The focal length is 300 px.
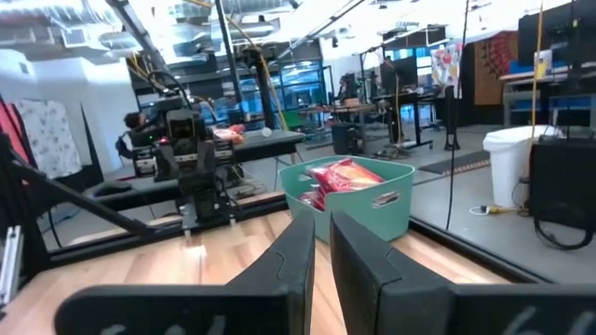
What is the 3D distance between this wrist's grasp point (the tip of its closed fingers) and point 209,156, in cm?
50.4

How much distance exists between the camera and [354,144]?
15.317 ft

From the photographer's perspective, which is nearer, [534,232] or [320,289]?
[320,289]

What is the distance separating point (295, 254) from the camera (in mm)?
71

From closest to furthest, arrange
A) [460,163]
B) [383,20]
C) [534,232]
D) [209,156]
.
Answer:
[209,156]
[534,232]
[460,163]
[383,20]

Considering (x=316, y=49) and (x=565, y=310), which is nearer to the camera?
(x=565, y=310)

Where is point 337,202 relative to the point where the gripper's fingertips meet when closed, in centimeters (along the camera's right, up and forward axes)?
(5.6, -3.5, 36.5)

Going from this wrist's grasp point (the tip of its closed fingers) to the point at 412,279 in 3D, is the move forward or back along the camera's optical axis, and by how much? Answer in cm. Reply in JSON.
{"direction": "back", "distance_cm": 5.0}

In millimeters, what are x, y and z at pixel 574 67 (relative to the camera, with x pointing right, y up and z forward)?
(1963, 711, 2102)

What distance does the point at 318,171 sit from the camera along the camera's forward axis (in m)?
0.600

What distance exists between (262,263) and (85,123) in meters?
5.341

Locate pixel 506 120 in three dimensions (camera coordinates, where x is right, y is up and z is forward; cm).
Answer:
(332.3, 75.6, 470.4)

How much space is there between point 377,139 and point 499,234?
2661 millimetres

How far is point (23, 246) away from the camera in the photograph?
23.89 inches

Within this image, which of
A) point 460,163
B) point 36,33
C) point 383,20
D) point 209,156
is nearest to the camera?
point 209,156

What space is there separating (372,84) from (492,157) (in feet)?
8.413

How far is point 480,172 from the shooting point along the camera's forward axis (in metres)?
3.203

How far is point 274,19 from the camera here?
16.384 ft

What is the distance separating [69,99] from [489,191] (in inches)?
211.18

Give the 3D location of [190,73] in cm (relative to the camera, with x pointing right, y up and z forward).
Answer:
(-165.7, 149.3, 474.4)

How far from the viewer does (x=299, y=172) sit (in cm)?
70.8

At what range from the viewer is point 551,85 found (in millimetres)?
2288

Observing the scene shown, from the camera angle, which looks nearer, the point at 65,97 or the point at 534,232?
the point at 534,232

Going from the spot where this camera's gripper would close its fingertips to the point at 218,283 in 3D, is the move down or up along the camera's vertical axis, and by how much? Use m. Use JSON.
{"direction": "down", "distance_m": 0.167}

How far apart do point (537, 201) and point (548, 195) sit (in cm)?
7.3

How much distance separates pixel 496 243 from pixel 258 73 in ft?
5.820

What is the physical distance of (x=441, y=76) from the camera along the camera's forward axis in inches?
180.90
